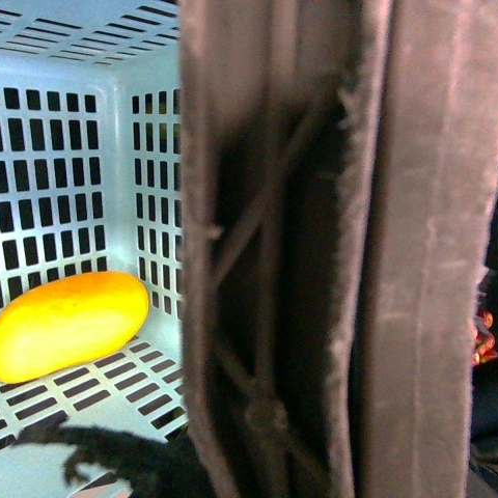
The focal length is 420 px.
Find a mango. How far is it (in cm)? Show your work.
Location: (66, 325)
Opposite edges: (52, 282), (78, 364)
Apparent size = √((78 − 52)² + (364 − 282)²) = 86 px
Real size ≈ 6.3 cm
Depth = focal length × real size / apparent size = 420 × 6.3 / 86 = 30.8 cm
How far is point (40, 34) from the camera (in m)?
0.219
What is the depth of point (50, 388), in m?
0.284
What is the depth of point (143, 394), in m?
0.288
